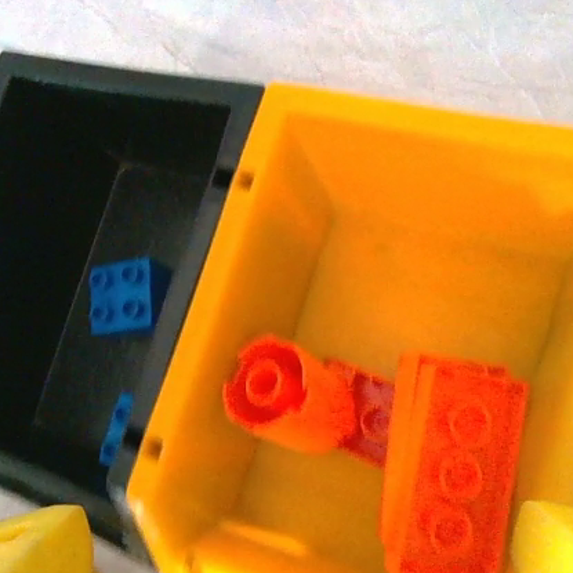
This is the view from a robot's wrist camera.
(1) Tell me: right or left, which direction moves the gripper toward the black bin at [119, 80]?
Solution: left
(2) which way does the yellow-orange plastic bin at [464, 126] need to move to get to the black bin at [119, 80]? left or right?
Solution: left
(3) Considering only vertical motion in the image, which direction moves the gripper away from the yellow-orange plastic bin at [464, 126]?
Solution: down
